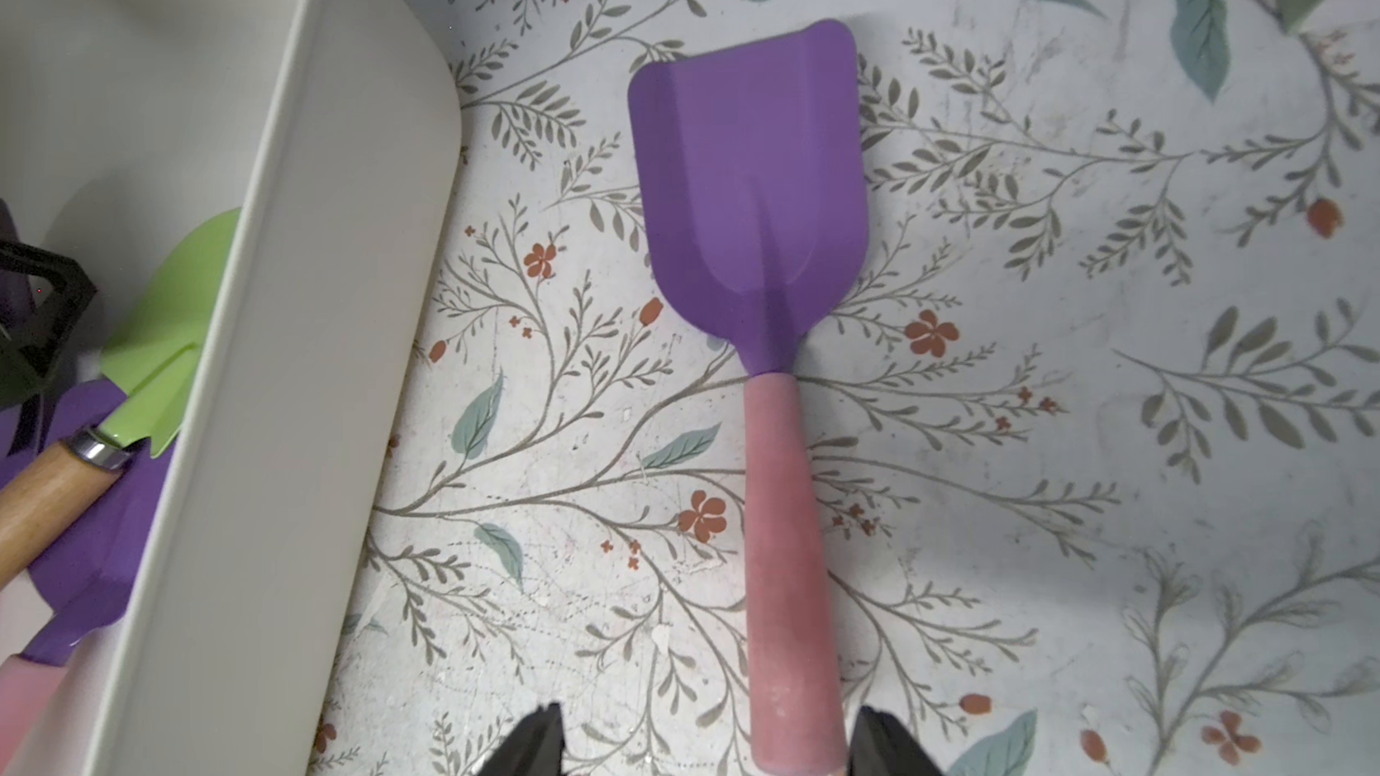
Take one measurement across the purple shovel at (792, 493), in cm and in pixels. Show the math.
Real size ≈ 19.8 cm
Opposite edges: (738, 46), (826, 774)
Size in the image = √((826 - 738)² + (774 - 46)²) = 733 px
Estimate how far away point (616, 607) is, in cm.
18.6
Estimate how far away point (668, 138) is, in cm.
18.1
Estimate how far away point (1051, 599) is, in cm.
16.0
